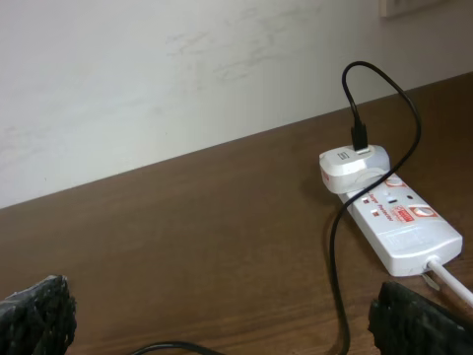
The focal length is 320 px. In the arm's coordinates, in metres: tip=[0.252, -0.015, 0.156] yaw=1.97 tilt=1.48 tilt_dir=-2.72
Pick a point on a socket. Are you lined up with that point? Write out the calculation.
Socket: pixel (396, 219)
Going straight down, the gripper lands: below the image
Error right in the image: about 0.123 m
Error up in the image: about 0.174 m
Image right, in the arm's axes = (cos(yaw), sin(yaw)) = (cos(1.97), sin(1.97)) = (-0.389, 0.921)
Image up, in the arm's axes = (-sin(yaw), cos(yaw)) = (-0.921, -0.389)
Move = error right * image right + error up * image up = 0.123 * (-0.389, 0.921) + 0.174 * (-0.921, -0.389) = (-0.208, 0.046) m
Target = tip + move = (0.252, -0.015) + (-0.208, 0.046) = (0.044, 0.031) m
Distance to move = sqrt((-0.208)^2 + 0.046^2) = 0.213 m
Lined up (within 0.02 m)? 0.213 >= 0.02, so no
